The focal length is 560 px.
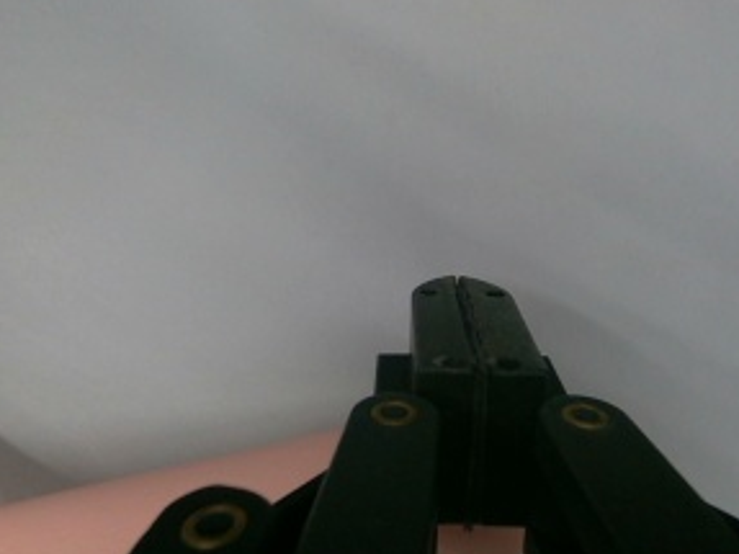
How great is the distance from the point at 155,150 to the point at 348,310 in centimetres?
6.5

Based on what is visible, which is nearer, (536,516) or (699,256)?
(536,516)

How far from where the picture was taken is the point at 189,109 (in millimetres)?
149

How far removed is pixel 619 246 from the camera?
137 millimetres

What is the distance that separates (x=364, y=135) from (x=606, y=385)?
8.6cm

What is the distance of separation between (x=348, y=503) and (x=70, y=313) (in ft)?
0.332

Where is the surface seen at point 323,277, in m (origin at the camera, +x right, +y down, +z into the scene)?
(-0.011, 0.000, 0.135)

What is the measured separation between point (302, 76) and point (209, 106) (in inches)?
1.02

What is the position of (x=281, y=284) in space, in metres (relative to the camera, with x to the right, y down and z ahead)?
(-0.021, 0.002, 0.135)

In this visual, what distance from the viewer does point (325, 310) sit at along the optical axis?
0.133 metres

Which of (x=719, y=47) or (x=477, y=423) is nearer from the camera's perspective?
(x=477, y=423)

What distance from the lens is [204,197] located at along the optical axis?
0.141 m

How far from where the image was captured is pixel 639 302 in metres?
0.133

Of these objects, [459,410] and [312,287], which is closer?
[459,410]

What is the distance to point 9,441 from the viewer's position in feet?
0.408

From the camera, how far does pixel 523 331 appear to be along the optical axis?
8.8 cm

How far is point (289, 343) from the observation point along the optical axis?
131mm

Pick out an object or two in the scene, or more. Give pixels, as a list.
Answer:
- brush handle [114, 514]
